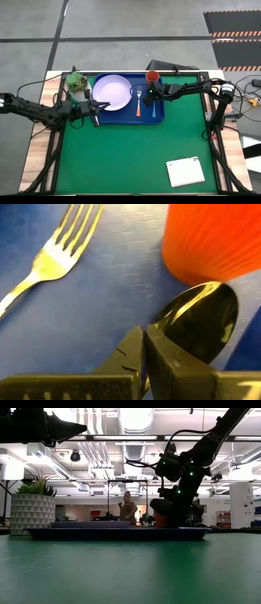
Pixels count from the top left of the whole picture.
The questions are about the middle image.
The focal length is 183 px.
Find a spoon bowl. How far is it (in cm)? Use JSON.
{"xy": [197, 323], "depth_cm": 11.2}
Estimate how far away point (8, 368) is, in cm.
11.1
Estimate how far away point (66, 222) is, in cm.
13.5
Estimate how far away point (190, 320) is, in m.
0.11
